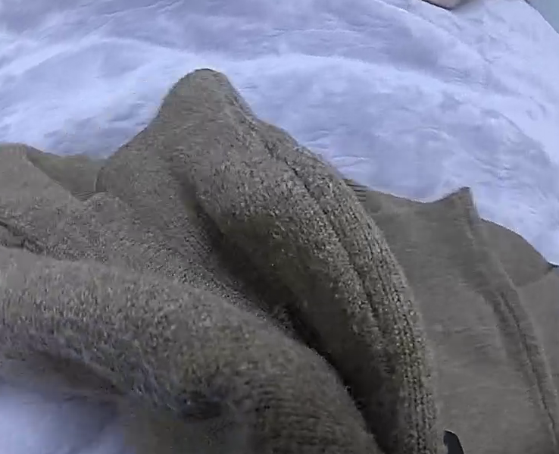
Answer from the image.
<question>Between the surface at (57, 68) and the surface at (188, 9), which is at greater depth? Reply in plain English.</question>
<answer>I'd go with the surface at (188, 9).</answer>
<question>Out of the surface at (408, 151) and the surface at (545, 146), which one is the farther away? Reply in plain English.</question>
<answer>Probably the surface at (545, 146).</answer>
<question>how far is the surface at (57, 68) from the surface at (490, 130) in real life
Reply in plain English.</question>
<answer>It's about 337 mm.</answer>
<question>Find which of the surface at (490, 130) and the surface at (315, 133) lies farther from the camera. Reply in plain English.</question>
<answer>That's the surface at (490, 130).</answer>
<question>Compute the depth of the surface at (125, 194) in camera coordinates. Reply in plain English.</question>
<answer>It's about 153 mm away.</answer>
